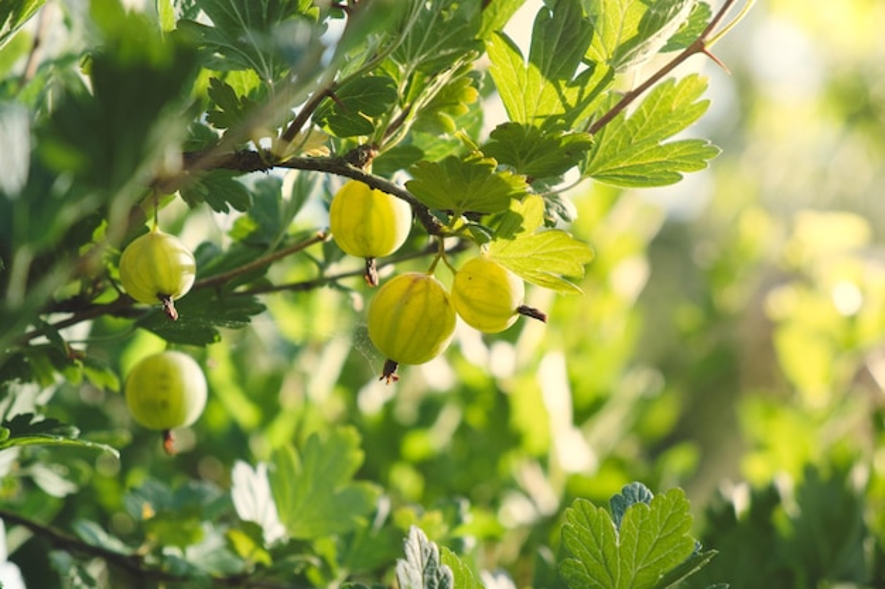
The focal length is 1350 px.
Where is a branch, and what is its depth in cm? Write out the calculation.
Location: (313, 165)
Edge pixels: (183, 154), (440, 225)
Size in the image = √((440 - 183)² + (225 - 154)²) = 267 px
Real size ≈ 5.0 cm
Distance = focal length · real size / size in the image = 1350 · 5.0 / 267 = 25.3 cm
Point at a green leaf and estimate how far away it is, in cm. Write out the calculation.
Location: (646, 136)
Edge pixels: (597, 180), (706, 88)
Size in the image = √((706 - 597)² + (180 - 88)²) = 143 px
Real size ≈ 2.9 cm
Distance = focal length · real size / size in the image = 1350 · 2.9 / 143 = 27.4 cm
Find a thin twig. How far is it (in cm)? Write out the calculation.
Location: (260, 262)
Edge pixels: (194, 287), (328, 235)
Size in the image = √((328 - 194)² + (287 - 235)²) = 144 px
Real size ≈ 3.1 cm
Distance = focal length · real size / size in the image = 1350 · 3.1 / 144 = 29.1 cm
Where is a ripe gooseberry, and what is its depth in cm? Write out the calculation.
Location: (410, 321)
Edge pixels: (389, 382), (427, 274)
Size in the image = √((427 - 389)² + (382 - 274)²) = 114 px
Real size ≈ 2.2 cm
Distance = focal length · real size / size in the image = 1350 · 2.2 / 114 = 26.1 cm
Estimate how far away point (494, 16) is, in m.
0.257
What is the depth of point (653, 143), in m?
0.270
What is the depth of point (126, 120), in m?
0.194
